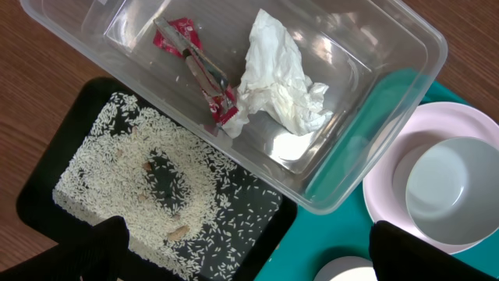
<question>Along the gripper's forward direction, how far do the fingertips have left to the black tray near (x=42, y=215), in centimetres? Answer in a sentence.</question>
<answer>Depth-wise, along the approach, the black tray near (x=42, y=215) lies in front of the fingers by 16.7 cm.</answer>
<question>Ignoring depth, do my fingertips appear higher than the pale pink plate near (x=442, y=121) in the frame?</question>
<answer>No.</answer>
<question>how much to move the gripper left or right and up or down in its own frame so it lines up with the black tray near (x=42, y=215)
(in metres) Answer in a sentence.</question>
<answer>In the gripper's own frame, pointing the fingers straight at the black tray near (x=42, y=215) calls for a shift of 0.258 m to the left and 0.147 m down.</answer>
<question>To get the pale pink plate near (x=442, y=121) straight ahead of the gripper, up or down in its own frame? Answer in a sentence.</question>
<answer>In the gripper frame, the vertical direction toward the pale pink plate near (x=442, y=121) is down.</answer>
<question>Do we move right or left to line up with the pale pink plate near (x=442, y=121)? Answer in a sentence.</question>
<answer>Aligning the TCP with the pale pink plate near (x=442, y=121) requires a shift to the right.</answer>
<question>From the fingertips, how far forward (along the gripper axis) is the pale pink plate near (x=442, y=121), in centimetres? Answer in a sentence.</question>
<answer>Only counting the approach direction, the pale pink plate near (x=442, y=121) is forward of the fingertip plane by 21.7 cm.</answer>
